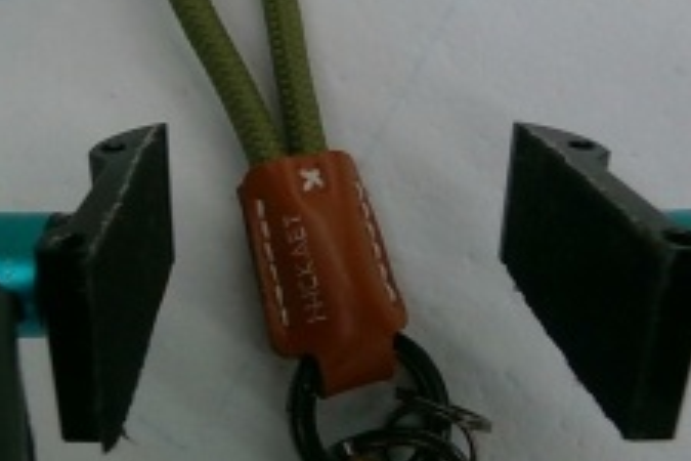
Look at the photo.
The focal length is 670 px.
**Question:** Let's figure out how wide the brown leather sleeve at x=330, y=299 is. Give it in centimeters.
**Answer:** 2.1 centimeters

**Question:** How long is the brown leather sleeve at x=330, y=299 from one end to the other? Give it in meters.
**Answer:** 0.039 meters

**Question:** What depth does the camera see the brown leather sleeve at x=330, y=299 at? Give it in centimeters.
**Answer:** 10.8 centimeters

